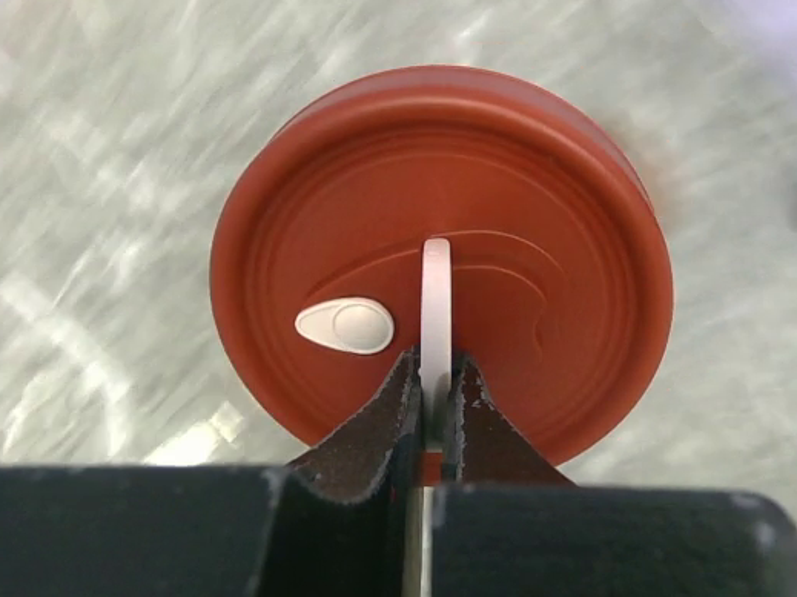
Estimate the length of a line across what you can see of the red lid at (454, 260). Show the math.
Physical span ≈ 10.5 cm
Endpoints: (213, 242), (670, 277)
Span in pixels = √((670 - 213)² + (277 - 242)²) = 458 px
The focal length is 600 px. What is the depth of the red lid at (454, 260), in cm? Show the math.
Depth = focal length · physical span / span in pixels = 600 · 10.5 / 458 = 13.8 cm
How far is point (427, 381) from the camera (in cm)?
12.1
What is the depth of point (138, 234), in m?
0.398
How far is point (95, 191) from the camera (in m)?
0.396
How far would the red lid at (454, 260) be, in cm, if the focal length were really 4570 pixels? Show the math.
Depth = focal length · physical span / span in pixels = 4570 · 10.5 / 458 = 104.8 cm
